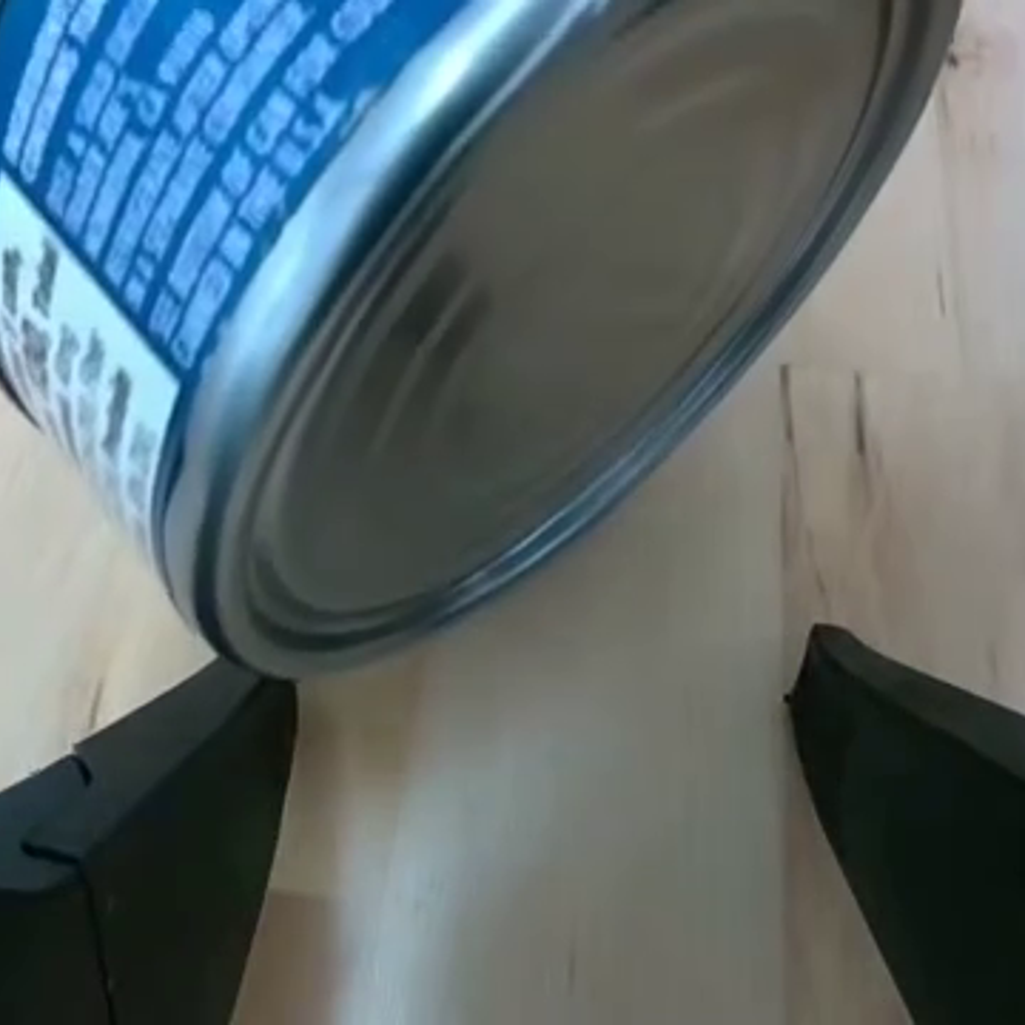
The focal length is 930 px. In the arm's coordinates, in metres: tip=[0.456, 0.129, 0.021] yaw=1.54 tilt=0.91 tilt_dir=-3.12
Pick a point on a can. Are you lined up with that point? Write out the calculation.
Can: pixel (388, 246)
Going straight down, the gripper lands at: (544, 682)
Error right in the picture ≈ -0.009 m
Error up in the picture ≈ 0.000 m
Picture right, in the arm's axes = (cos(yaw), sin(yaw)) = (cos(1.54), sin(1.54)) = (0.031, 1.000)
Picture up, in the arm's axes = (-sin(yaw), cos(yaw)) = (-1.000, 0.031)
Move = error right · picture right + error up · picture up = -0.009 · (0.031, 1.000) + 0.000 · (-1.000, 0.031) = (0.000, -0.009) m
Goal = tip + move = (0.456, 0.129) + (0.000, -0.009) = (0.456, 0.120) m
Distance to move = √(0.000² + (-0.009)²) = 0.009 m
Lined up (within 0.02 m)? 0.009 < 0.02, so yes
